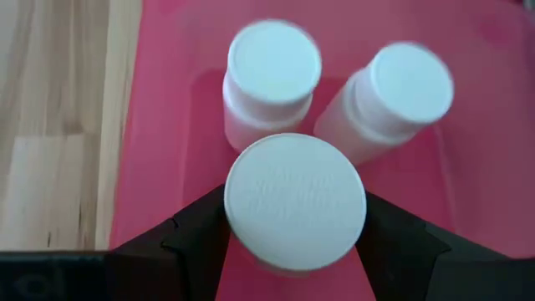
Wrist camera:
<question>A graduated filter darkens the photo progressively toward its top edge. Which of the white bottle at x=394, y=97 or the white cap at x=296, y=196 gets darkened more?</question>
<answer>the white bottle</answer>
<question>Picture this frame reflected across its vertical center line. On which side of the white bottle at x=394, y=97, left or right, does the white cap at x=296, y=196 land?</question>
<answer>right</answer>
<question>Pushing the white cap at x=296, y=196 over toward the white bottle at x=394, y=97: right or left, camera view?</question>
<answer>right</answer>
